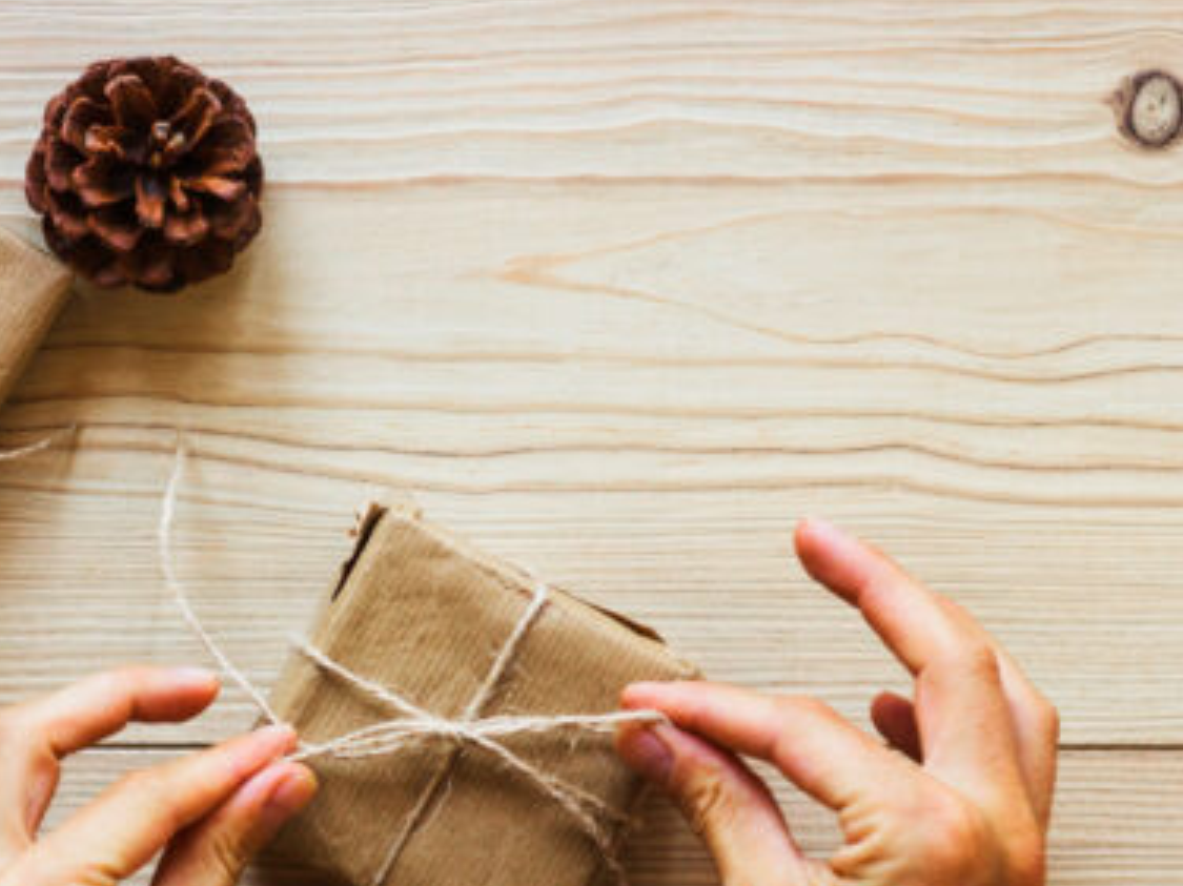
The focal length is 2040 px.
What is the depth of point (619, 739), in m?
0.53
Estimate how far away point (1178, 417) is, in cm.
59.3
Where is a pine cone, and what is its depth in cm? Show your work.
Position in the image: (146, 174)
Edges: (45, 108), (253, 238)
Apparent size = √((253 - 45)² + (238 - 108)²) = 245 px
Actual size ≈ 6.7 cm
Distance = focal length × actual size / apparent size = 2040 × 6.7 / 245 = 55.8 cm
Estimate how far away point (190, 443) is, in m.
0.59
